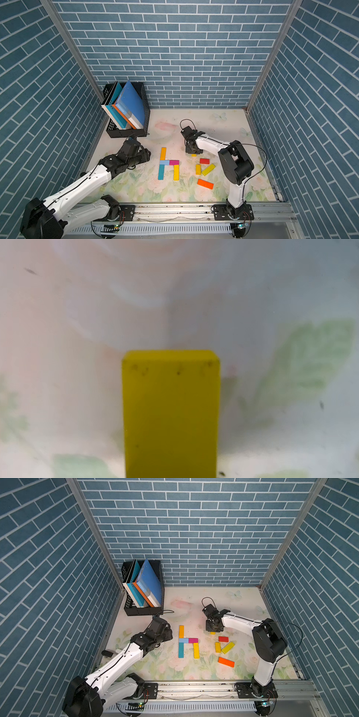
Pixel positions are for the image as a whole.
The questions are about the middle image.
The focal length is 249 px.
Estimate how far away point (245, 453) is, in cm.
12.0
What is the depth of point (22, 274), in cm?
10.9
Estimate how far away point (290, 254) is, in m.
0.108
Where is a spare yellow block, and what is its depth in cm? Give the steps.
Position in the image: (170, 429)
Endpoints: (125, 457), (216, 457)
Size in pixels = 216 - 125 = 91 px
Real size ≈ 2.9 cm
Depth = focal length · real size / size in pixels = 249 · 2.9 / 91 = 7.9 cm
